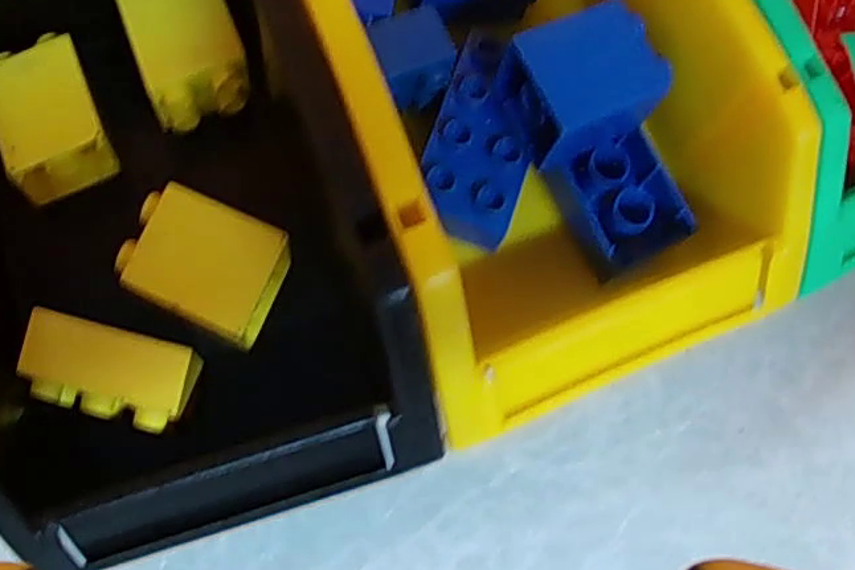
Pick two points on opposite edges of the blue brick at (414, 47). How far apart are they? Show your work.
Real size: about 2.8 cm
Endpoints: (400, 13), (435, 99)
Apparent size = sqrt((435 - 400)^2 + (99 - 13)^2) = 93 px
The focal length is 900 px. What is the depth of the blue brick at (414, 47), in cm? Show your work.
Depth = focal length * real size / apparent size = 900 * 2.8 / 93 = 27.1 cm
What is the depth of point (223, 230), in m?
0.248
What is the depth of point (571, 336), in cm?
23.0
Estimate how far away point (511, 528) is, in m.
0.254
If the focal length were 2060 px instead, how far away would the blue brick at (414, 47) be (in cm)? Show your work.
Depth = focal length * real size / apparent size = 2060 * 2.8 / 93 = 62.0 cm
